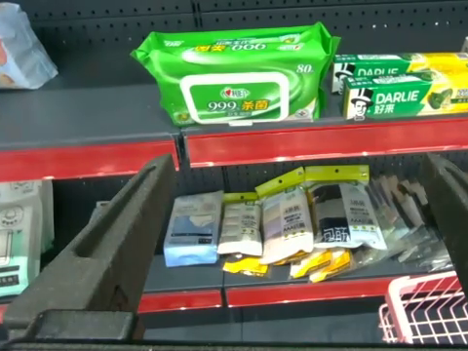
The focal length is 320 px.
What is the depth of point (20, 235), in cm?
70.5
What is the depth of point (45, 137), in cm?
40.4
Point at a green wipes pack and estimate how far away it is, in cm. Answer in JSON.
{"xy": [238, 72], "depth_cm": 33.2}
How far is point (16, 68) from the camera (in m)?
0.466
